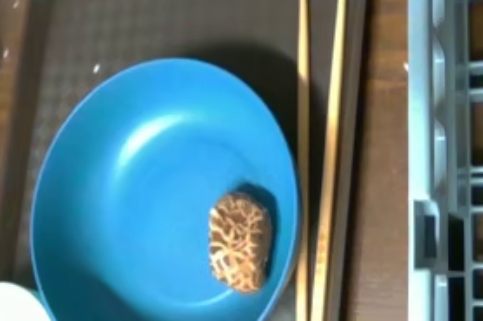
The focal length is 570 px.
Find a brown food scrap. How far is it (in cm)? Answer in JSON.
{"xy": [237, 216], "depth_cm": 35.8}
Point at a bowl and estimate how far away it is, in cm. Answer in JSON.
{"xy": [167, 141], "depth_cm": 41.2}
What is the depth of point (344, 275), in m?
0.35
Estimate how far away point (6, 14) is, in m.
0.51
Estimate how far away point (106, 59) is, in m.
0.45
